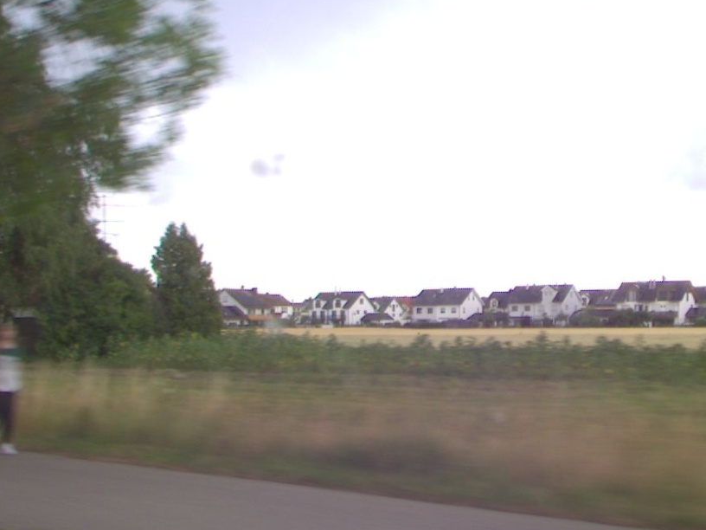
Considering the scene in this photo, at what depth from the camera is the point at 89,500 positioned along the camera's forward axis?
8.41 meters

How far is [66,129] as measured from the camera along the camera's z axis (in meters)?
9.99

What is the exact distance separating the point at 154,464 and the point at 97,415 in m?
2.64

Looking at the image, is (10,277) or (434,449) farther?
(10,277)

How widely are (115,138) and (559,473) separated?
18.9ft

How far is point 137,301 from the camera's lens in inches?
1805

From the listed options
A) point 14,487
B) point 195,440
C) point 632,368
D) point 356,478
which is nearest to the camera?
point 356,478

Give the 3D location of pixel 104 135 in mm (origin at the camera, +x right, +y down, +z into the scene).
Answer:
(-2734, -1363, 10175)

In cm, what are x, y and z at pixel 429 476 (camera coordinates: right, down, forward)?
(78, 207, 850)

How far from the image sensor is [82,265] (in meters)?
45.8

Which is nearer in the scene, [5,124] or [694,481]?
[694,481]

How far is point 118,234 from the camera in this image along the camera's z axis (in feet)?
163

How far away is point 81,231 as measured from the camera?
1682 inches

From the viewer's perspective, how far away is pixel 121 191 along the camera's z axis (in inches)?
390

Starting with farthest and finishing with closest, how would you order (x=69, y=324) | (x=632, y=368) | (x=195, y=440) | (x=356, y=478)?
(x=69, y=324) → (x=632, y=368) → (x=195, y=440) → (x=356, y=478)

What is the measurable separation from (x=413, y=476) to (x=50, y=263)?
118 feet

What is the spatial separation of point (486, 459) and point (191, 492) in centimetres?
300

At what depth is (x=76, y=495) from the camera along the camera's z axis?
8644 millimetres

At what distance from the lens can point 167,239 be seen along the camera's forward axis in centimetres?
5054

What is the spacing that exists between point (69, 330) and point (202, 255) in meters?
9.99

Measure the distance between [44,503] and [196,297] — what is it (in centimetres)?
4212

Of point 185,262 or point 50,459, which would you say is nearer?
point 50,459

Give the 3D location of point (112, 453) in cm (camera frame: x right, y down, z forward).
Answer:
(-306, 236, 1137)
